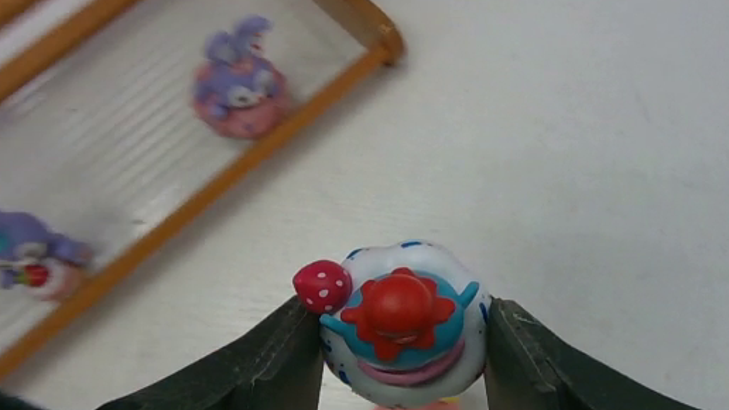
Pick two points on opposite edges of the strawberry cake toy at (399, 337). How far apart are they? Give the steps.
Physical span ≈ 4.0 cm
Edges: (342, 380), (477, 279)
Span in the image = sqrt((477 - 342)^2 + (380 - 279)^2) = 169 px
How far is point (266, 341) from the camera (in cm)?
10.5
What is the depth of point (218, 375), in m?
0.088
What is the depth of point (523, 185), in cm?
33.5
